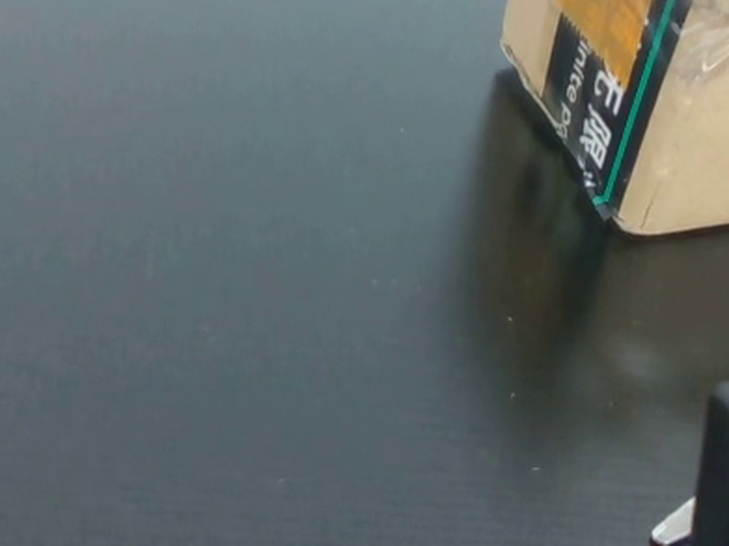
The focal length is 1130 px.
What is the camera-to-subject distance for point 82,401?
277mm

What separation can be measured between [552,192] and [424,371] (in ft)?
0.308

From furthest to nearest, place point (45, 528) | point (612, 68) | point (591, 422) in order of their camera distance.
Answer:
point (612, 68) > point (591, 422) > point (45, 528)

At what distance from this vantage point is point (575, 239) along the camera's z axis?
34.5cm

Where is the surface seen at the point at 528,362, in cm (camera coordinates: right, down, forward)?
(4.4, 2.4, 30.4)

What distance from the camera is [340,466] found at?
0.891ft

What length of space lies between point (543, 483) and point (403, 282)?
7.5 cm

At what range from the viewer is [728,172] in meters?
0.334

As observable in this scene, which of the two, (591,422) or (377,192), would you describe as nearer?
(591,422)

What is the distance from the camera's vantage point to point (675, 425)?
0.294 meters

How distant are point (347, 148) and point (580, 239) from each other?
0.264 feet

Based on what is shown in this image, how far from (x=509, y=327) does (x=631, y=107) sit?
7.4 cm

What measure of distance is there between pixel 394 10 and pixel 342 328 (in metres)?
0.178

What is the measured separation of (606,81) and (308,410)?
0.454ft

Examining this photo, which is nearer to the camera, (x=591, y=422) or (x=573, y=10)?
(x=591, y=422)

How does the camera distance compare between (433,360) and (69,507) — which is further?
(433,360)

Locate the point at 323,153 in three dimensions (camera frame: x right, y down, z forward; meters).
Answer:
(-0.013, -0.038, 0.362)

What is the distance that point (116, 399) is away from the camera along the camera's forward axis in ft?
0.915

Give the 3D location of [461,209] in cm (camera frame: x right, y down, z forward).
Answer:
(3.0, -2.0, 35.0)

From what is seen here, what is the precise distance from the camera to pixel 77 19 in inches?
15.96

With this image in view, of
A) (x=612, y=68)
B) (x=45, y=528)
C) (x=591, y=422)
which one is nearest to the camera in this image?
(x=45, y=528)

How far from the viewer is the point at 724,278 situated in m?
0.340

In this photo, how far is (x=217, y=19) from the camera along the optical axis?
41.6 cm
